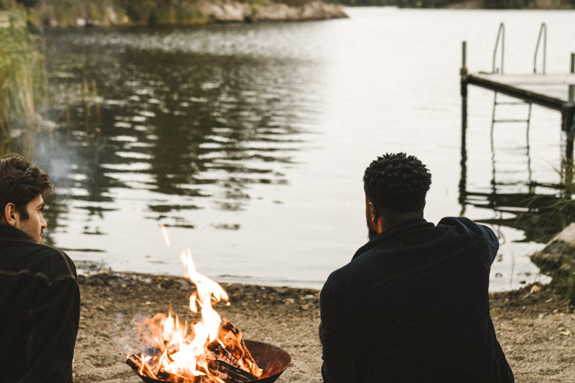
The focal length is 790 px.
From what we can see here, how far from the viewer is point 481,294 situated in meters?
3.26

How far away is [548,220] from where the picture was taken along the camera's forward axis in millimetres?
10863

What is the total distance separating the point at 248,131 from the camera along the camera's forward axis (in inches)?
749

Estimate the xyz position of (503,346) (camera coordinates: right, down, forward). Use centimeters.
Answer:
(151, 108, 558)

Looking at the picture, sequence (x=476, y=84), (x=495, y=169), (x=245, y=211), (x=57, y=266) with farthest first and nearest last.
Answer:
1. (x=476, y=84)
2. (x=495, y=169)
3. (x=245, y=211)
4. (x=57, y=266)

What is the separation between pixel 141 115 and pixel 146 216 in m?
9.80

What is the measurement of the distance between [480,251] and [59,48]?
39163 mm

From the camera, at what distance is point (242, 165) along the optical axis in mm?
15116

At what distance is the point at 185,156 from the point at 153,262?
6.87 m

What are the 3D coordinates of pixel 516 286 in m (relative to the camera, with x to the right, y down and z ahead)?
(2.29, 0.94, 7.94)

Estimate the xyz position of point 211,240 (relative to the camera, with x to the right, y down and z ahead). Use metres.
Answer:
(-0.98, 0.61, 10.23)

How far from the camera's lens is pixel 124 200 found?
40.0ft

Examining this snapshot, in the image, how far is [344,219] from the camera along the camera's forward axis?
11356mm

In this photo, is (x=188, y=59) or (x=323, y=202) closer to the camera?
(x=323, y=202)

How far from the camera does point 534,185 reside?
538 inches

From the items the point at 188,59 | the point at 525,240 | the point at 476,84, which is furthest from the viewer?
the point at 188,59

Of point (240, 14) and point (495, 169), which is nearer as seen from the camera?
point (495, 169)

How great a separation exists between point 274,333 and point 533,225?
5467 mm

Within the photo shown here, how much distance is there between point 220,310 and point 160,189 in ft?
20.2

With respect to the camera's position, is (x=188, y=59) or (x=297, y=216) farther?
(x=188, y=59)

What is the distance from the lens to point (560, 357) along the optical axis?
5.16 meters

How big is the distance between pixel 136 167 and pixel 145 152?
4.96ft

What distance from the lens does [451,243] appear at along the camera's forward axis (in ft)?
10.5
